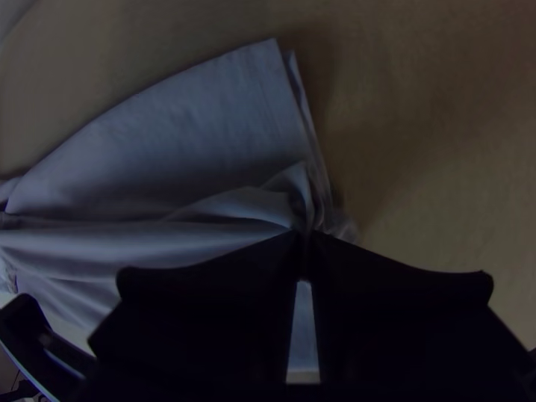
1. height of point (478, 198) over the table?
0.0 centimeters
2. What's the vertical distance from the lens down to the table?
13.2 centimeters
